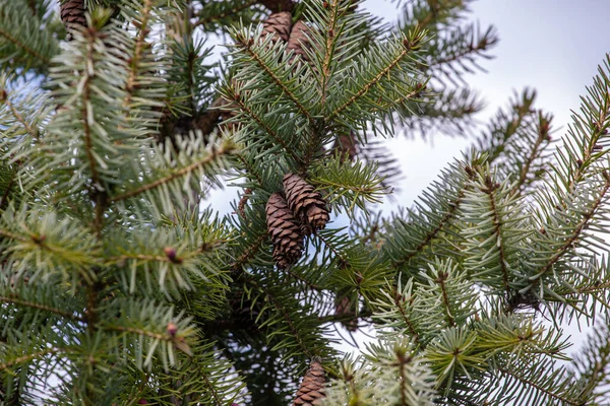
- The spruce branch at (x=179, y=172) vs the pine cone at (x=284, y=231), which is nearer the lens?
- The closer one is the spruce branch.
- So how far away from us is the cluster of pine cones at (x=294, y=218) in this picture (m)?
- Close to 0.815 meters.
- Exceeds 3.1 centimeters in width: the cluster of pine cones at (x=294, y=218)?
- Yep
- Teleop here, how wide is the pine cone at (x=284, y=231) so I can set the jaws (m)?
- Around 0.024 meters across.
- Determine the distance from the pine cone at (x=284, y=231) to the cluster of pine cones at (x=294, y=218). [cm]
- About 1.5 centimeters apart.
